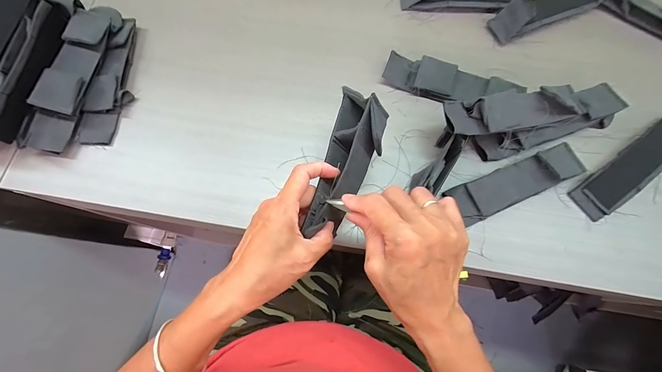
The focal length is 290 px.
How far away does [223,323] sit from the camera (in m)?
0.229

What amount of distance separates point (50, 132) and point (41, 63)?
0.086m

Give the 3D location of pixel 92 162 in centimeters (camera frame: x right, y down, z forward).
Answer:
(-31.6, -3.1, 38.9)

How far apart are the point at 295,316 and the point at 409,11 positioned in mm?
491

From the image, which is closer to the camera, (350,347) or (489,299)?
(350,347)

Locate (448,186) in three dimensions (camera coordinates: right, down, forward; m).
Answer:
(0.153, 0.001, 0.382)

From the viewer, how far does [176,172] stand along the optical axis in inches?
15.89

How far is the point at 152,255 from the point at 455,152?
816 mm

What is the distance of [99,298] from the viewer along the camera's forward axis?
2.060ft

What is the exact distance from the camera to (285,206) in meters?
0.246

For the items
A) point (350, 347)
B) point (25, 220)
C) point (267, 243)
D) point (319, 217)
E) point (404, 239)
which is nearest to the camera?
point (404, 239)

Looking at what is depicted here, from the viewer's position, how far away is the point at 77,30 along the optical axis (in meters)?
0.395

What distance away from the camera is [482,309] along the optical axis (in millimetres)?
959

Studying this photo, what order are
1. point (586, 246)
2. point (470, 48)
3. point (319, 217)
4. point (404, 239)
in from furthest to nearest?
point (470, 48) → point (586, 246) → point (319, 217) → point (404, 239)

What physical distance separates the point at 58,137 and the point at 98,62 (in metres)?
0.113

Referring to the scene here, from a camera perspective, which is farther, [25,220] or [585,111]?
[25,220]

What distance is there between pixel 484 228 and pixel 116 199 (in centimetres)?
47.3

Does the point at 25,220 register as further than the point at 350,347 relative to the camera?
Yes

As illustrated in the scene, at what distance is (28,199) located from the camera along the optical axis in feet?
2.830

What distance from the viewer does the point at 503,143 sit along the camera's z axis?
0.389m

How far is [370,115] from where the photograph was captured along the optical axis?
0.295 m

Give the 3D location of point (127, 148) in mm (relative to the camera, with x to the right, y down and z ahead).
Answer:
(-279, -52, 402)

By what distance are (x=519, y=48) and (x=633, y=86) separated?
0.175 m
